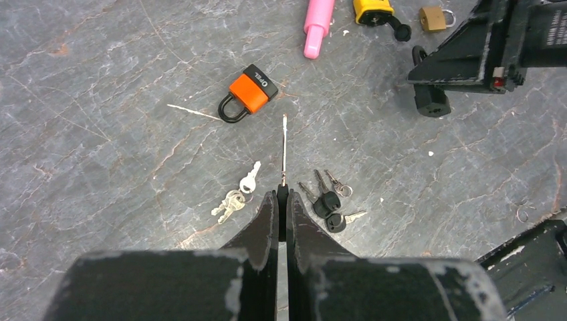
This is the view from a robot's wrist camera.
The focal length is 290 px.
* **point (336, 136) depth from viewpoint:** 0.371 m
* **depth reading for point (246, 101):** 0.337 m
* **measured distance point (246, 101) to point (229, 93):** 0.025 m
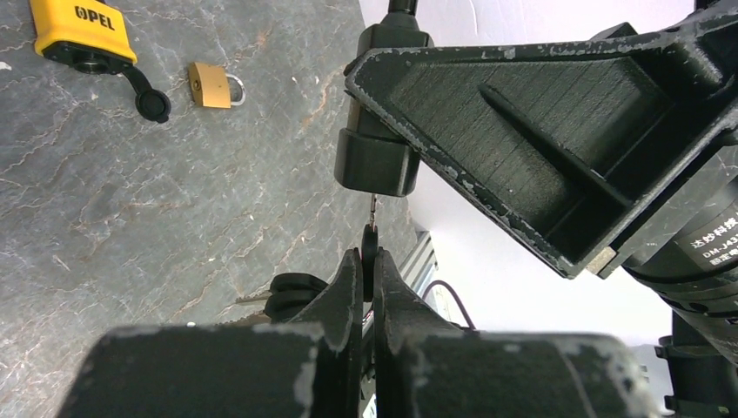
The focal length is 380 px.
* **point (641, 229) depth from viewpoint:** 0.109 m
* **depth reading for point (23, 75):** 0.219 m
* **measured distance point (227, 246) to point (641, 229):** 0.310 m
